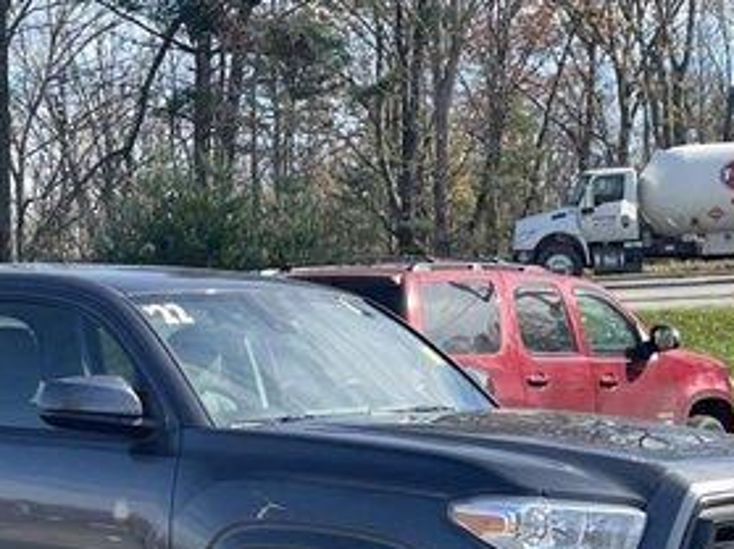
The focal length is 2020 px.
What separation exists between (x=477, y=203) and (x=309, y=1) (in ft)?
35.6

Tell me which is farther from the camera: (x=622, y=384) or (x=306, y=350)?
(x=622, y=384)

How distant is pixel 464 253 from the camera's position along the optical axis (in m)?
49.1

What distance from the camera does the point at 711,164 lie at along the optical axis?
136 feet

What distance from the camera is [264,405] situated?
6.62m

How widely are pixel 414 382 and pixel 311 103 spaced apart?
40823 mm

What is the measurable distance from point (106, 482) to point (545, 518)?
150 centimetres

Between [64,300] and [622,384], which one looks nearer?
[64,300]

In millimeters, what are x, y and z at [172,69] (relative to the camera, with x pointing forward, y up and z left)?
(52805, 5352, 5076)

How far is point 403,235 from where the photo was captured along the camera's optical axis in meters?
43.5

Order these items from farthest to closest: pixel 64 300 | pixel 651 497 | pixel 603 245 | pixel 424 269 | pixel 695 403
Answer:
pixel 603 245 → pixel 695 403 → pixel 424 269 → pixel 64 300 → pixel 651 497

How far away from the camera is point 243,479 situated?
6.08 meters

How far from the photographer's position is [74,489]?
6412 mm

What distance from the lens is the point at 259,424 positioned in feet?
21.1

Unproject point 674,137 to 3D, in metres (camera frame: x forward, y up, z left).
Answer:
(59.95, 3.95, -8.91)

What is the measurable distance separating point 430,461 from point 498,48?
160ft

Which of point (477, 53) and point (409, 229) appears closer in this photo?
point (409, 229)

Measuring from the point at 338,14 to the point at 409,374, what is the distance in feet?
132

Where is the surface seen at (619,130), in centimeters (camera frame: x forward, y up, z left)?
(6097, 427, -745)

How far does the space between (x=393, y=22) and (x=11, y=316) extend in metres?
39.7

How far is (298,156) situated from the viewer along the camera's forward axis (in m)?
48.2

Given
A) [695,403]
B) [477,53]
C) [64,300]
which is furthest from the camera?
[477,53]

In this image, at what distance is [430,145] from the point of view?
45733mm
